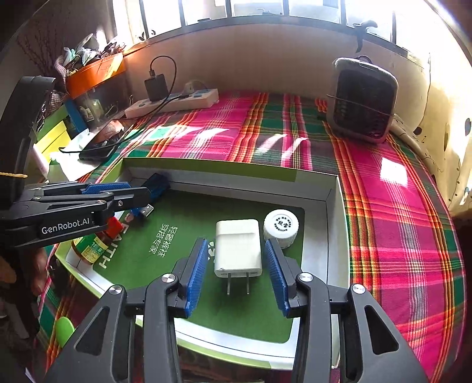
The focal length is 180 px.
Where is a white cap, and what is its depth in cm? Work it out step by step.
Pixel: (280, 224)
Edges: (264, 219), (296, 235)
Apparent size = sqrt((296 - 264)**2 + (235 - 219)**2) = 36 px
Physical size ~ 2.7 cm
Depth = focal length * physical size / apparent size = 180 * 2.7 / 36 = 13.5 cm
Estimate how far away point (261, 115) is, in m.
0.311
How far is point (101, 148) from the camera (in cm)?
26.4
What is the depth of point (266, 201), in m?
0.172
